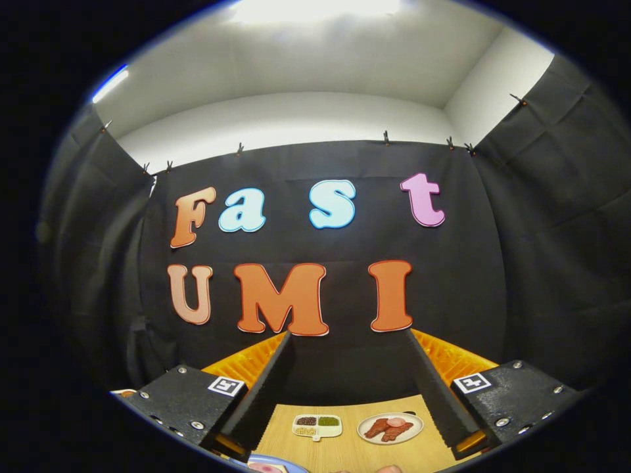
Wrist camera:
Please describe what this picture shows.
A fisheye view shows two gripper jaws above a light wooden table holding dishes of food, with a black backdrop behind bearing large colourful letters that spell "Fast UMI".
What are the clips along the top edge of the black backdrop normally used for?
They are normally used for holding fabric or similar material in place.
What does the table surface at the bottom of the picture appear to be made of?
Light-coloured wood or wood laminate.
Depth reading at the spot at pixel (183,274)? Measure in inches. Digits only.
36.0
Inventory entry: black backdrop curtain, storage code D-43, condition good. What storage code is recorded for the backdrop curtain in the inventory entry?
D-43
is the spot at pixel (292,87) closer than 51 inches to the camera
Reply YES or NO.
NO
